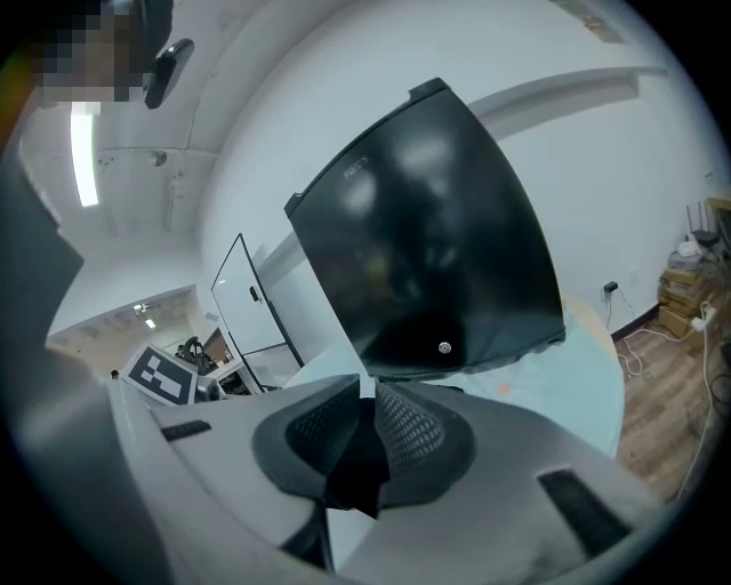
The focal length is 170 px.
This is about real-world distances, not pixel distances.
point-to-point distance the spot at (235, 320)–the spot at (395, 144) = 192.5 centimeters.
the spot at (300, 135) camera distance = 80.6 centimeters.
the spot at (345, 362) camera range = 60.3 centimeters.
distance from camera to the spot at (347, 254) = 30.9 centimeters.
the spot at (347, 254) / the spot at (300, 135) distance = 108.4 centimeters.
which nearer the spot at (247, 237) vs the spot at (395, 144) = The spot at (395, 144).
lens-to-spot at (219, 351) distance = 269.8 centimeters.
